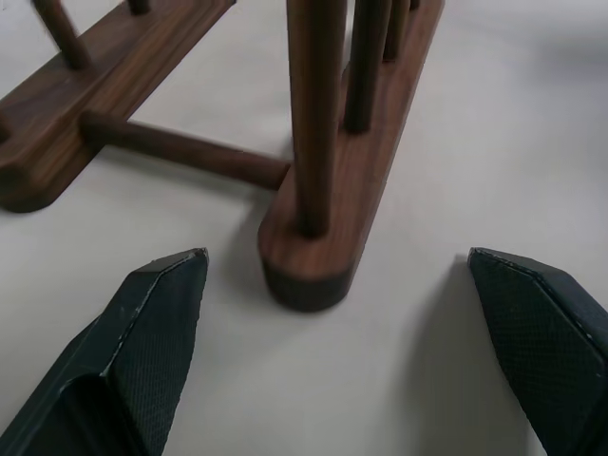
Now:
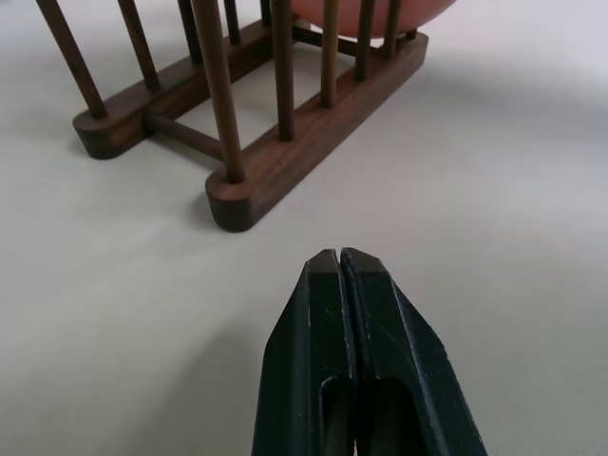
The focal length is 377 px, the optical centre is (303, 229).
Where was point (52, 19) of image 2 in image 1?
out of view
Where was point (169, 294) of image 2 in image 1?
out of view
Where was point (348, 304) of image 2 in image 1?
on the gripper
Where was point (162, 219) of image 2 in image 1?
hidden
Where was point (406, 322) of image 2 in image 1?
on the gripper
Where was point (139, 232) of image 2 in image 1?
hidden
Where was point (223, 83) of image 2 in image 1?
moved
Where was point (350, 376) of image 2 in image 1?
on the gripper
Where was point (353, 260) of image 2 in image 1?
on the gripper
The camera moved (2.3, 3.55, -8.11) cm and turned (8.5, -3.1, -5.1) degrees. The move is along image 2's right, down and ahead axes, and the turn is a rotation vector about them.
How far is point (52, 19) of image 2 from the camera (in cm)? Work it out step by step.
Same point in image 1: out of view, so can't triangulate
Depth: about 16.2 cm
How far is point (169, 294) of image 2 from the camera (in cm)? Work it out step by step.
Same point in image 1: out of view, so can't triangulate
Depth: about 14.7 cm
